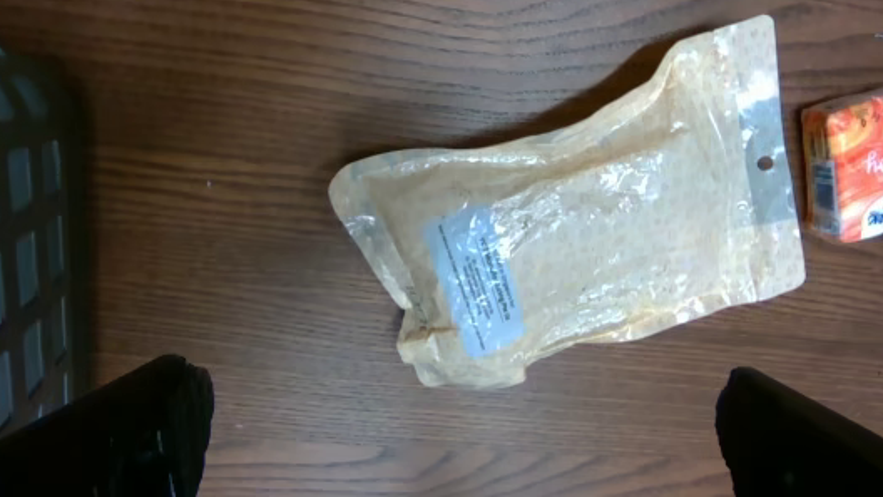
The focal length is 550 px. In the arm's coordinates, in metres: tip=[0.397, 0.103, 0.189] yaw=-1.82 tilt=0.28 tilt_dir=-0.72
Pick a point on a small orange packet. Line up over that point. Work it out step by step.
Small orange packet: pixel (863, 129)
Going straight down, the gripper lands at: (411, 196)
Offset right in the picture ≈ 0.236 m
Offset up in the picture ≈ 0.031 m
Picture right, in the arm's axes = (cos(yaw), sin(yaw)) = (cos(-1.82), sin(-1.82)) = (-0.247, -0.969)
Picture up, in the arm's axes = (-sin(yaw), cos(yaw)) = (0.969, -0.247)
Move = offset right * picture right + offset up * picture up = 0.236 * (-0.247, -0.969) + 0.031 * (0.969, -0.247) = (-0.028, -0.236) m
Target = tip + move = (0.397, 0.103) + (-0.028, -0.236) = (0.369, -0.133) m
Distance to move = sqrt((-0.028)^2 + (-0.236)^2) = 0.238 m
Lined up before moving (within 0.02 m)? 0.238 >= 0.02, so no
